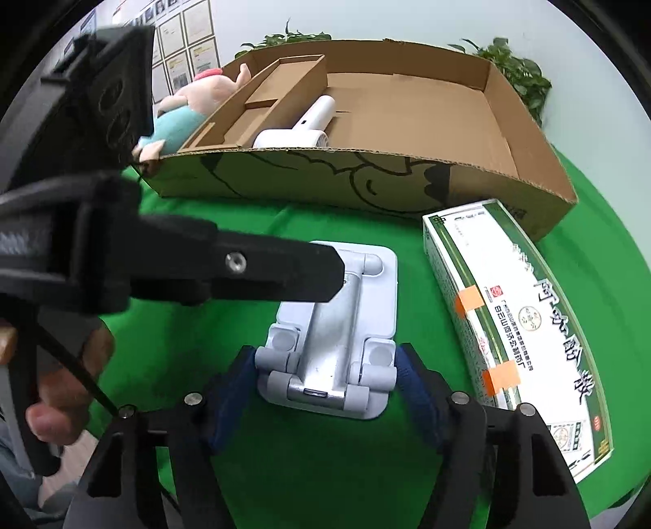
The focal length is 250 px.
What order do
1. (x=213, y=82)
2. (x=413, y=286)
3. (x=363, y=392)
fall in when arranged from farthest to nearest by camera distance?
1. (x=213, y=82)
2. (x=413, y=286)
3. (x=363, y=392)

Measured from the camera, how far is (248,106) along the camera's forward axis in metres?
0.231

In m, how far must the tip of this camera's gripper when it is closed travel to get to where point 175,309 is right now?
0.105

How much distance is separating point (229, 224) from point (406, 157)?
0.145 metres

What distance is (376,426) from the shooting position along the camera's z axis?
0.335ft

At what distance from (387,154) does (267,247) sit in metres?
0.122

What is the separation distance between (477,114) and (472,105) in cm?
3.2

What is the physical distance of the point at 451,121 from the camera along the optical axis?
222 mm

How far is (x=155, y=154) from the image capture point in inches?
7.26

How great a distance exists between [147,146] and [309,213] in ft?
0.648

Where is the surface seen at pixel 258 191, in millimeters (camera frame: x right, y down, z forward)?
(-58, -78, 206)

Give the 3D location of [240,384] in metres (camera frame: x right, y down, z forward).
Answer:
(-0.032, 0.040, 0.085)

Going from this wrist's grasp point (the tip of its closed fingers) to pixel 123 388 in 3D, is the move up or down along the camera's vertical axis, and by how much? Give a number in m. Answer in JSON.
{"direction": "down", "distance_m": 0.037}

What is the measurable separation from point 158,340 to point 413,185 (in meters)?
0.200

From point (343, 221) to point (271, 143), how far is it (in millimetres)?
89

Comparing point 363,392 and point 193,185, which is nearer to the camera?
point 363,392

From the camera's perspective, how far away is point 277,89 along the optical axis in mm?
225

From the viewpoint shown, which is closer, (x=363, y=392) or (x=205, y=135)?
(x=363, y=392)

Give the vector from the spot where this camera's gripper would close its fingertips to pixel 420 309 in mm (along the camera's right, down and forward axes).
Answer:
(51, -20, 1)

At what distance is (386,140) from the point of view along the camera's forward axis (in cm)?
21.5

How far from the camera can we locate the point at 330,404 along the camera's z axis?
9.6 cm

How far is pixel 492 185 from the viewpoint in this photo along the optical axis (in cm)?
12.9

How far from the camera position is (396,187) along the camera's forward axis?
0.162m

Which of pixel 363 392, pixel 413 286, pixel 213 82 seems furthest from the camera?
pixel 213 82

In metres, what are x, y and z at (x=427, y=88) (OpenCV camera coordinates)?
(0.149, -0.279, 0.263)

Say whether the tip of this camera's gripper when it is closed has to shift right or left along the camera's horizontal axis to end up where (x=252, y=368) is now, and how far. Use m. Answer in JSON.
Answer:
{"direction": "left", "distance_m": 0.033}
